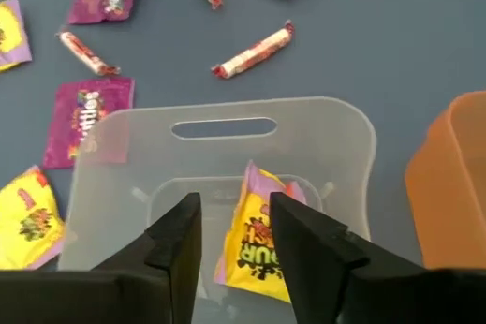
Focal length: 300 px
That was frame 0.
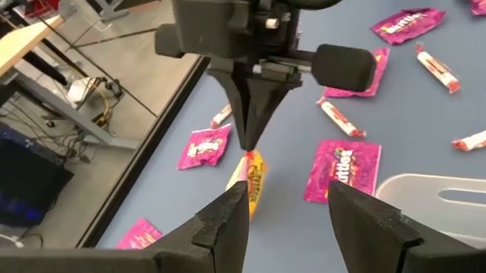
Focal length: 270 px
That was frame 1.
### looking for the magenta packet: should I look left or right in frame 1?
right

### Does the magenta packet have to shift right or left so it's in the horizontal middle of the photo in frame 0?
right

